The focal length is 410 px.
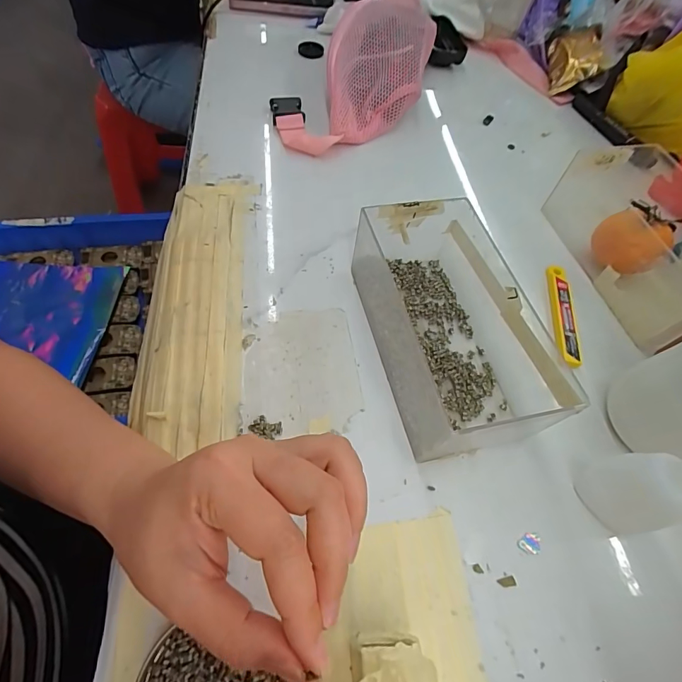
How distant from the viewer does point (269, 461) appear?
0.582ft

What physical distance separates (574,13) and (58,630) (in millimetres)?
895

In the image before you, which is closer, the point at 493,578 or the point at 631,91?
the point at 493,578

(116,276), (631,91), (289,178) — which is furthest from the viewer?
(116,276)

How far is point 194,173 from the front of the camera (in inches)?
16.27

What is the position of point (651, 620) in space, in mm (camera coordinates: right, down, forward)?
(182, 163, 263)

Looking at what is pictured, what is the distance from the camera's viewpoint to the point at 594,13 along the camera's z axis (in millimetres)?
566

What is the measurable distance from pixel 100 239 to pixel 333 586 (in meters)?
0.706

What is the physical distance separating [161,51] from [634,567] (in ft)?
3.420

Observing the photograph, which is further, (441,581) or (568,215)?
(568,215)

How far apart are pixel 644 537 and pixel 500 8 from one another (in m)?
0.720

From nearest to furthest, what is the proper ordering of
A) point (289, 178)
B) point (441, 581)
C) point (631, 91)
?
point (441, 581) < point (289, 178) < point (631, 91)

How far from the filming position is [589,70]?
548mm

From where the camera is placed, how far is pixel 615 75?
52.9 cm

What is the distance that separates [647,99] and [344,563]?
23.86 inches

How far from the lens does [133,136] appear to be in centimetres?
115.5

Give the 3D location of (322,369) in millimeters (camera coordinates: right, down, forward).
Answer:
(-15, 21, 312)

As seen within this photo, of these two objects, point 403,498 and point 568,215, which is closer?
point 403,498

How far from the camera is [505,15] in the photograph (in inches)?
24.68

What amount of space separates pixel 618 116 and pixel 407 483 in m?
0.533

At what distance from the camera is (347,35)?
1.554 feet

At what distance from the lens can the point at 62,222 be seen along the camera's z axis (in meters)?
0.636

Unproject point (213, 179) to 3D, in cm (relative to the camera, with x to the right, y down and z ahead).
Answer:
(-13.1, -16.4, 40.3)
